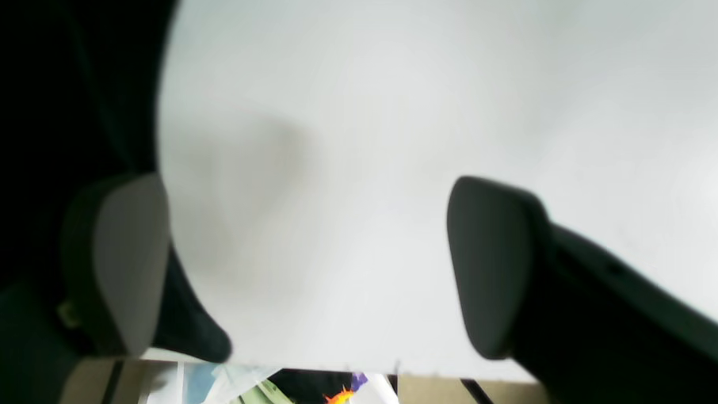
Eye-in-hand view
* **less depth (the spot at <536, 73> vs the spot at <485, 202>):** the spot at <485, 202>
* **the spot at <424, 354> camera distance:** 228 mm
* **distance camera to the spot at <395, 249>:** 208 mm
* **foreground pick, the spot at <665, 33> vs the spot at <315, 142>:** the spot at <315, 142>
